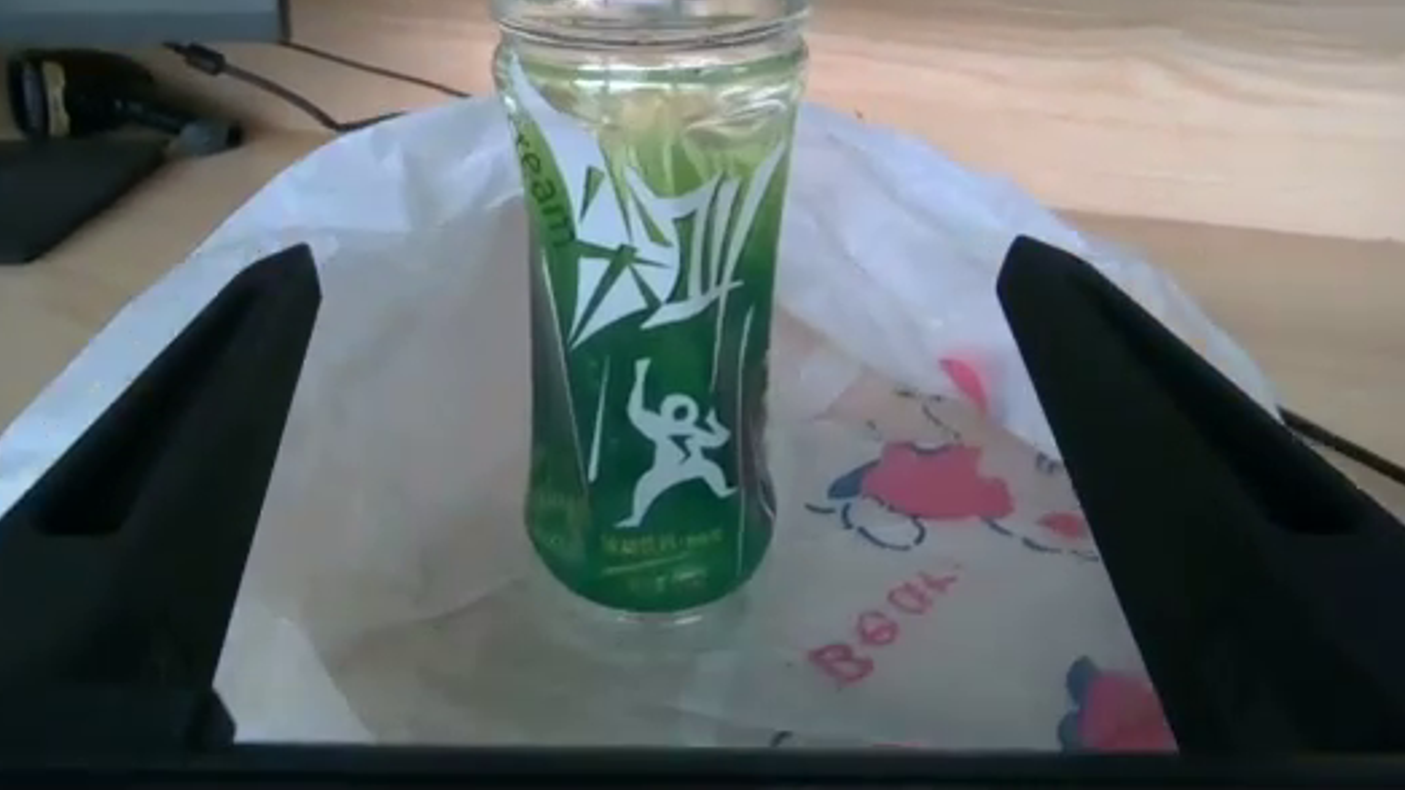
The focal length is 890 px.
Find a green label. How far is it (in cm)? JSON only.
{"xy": [654, 202], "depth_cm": 18.2}
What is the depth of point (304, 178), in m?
0.22
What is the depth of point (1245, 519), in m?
0.07
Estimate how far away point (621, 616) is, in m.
0.25
